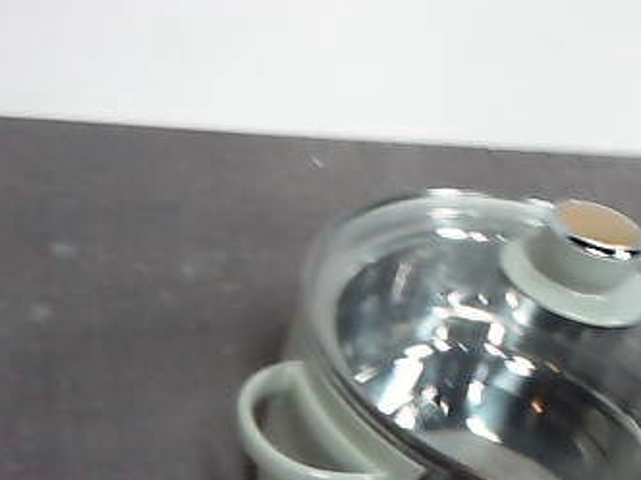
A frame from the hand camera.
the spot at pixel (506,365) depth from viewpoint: 50 centimetres.
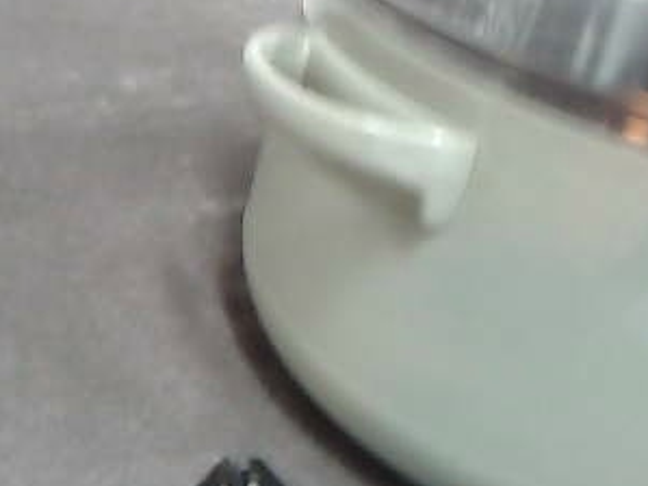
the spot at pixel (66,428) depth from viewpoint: 30 centimetres.
